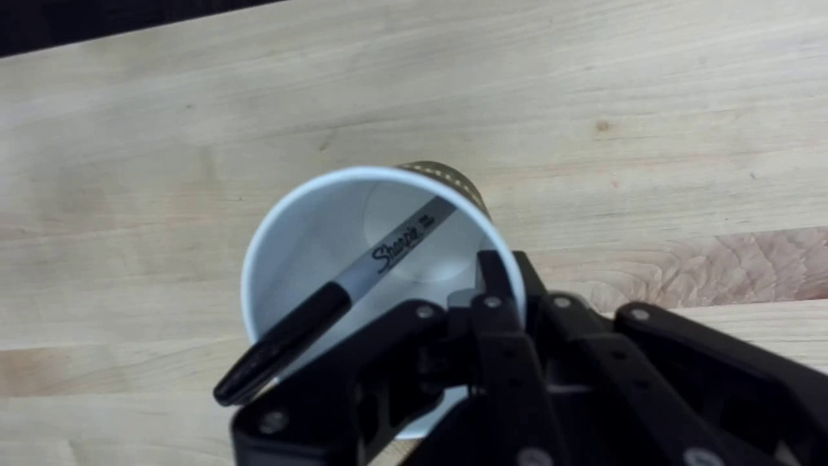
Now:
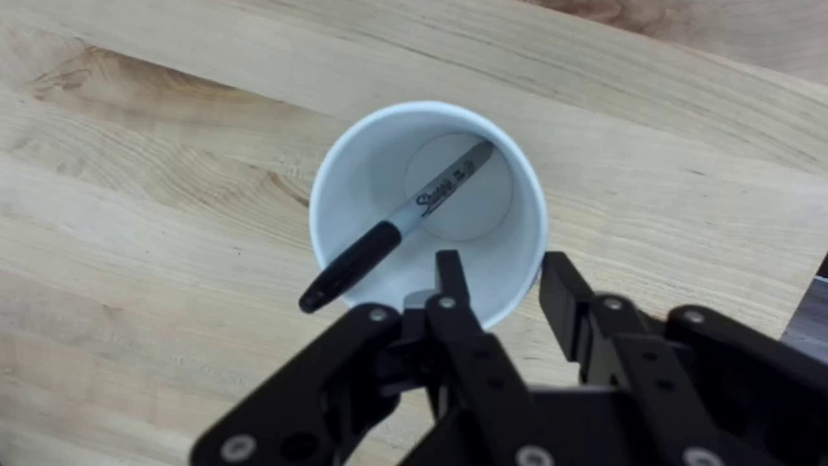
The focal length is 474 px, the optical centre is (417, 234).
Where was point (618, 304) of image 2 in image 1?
on the gripper
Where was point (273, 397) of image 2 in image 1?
on the gripper
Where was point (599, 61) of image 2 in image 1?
out of view
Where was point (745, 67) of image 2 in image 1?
out of view
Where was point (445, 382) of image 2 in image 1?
on the gripper
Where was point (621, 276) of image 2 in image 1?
out of view
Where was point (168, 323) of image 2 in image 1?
out of view
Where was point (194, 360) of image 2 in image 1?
out of view
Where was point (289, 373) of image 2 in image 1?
on the gripper
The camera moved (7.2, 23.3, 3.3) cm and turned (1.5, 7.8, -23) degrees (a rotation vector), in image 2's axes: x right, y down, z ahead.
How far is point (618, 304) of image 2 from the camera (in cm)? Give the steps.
In image 1: it moves with the camera, so can't triangulate
Estimated depth ≈ 12.8 cm
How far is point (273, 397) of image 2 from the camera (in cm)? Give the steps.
In image 1: it moves with the camera, so can't triangulate
Estimated depth ≈ 9.1 cm
